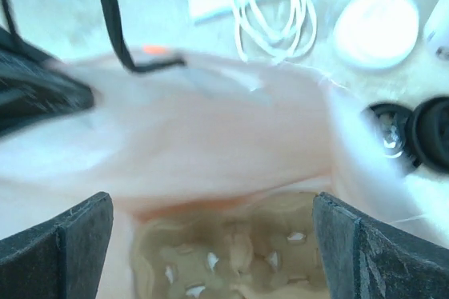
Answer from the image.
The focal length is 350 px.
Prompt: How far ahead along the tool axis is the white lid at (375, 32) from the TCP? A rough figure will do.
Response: Roughly 11 inches.

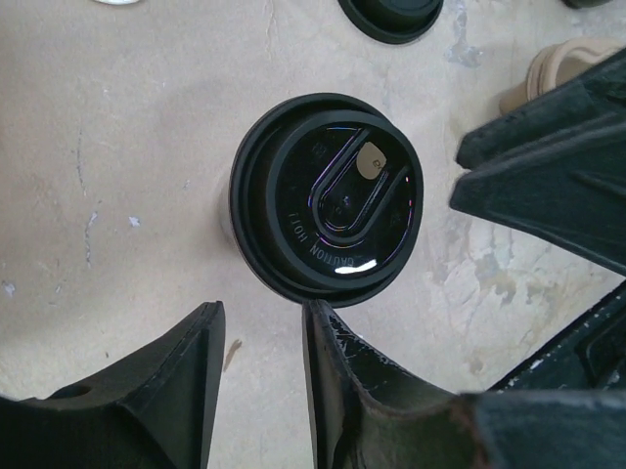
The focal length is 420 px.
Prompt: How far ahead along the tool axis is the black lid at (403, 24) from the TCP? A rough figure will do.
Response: Roughly 9 inches.

